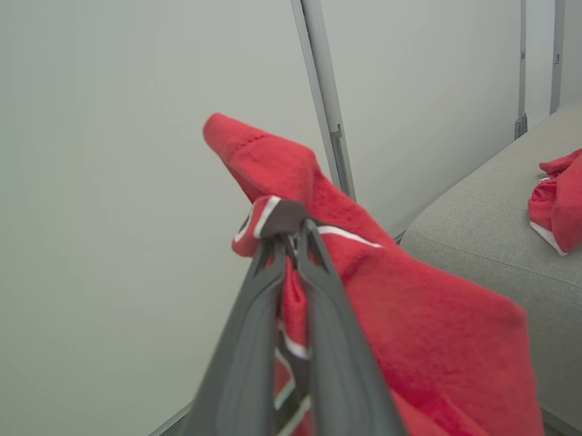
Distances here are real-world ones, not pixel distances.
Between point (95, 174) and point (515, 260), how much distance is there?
0.637m

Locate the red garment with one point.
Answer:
[426,315]

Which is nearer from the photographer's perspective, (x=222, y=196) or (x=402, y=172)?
(x=222, y=196)

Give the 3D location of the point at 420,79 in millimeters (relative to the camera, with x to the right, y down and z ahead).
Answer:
(387, -416, 853)

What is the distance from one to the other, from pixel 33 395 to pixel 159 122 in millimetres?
503

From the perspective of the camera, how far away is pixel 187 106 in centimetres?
51.7

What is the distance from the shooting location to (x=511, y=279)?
1.296 ft

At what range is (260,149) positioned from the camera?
97mm

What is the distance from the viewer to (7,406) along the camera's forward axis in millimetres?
464

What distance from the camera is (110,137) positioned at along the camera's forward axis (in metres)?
0.464

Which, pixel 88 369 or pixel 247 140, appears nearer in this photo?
pixel 247 140

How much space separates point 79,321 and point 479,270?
649mm

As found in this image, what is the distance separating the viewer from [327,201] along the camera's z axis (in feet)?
0.350

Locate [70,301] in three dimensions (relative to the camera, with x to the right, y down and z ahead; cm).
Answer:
(-36.2, 13.8, 48.4)

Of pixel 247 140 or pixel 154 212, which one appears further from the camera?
pixel 154 212

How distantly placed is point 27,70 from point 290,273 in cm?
52.1

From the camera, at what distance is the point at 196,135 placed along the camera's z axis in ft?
1.756

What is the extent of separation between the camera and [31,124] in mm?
405
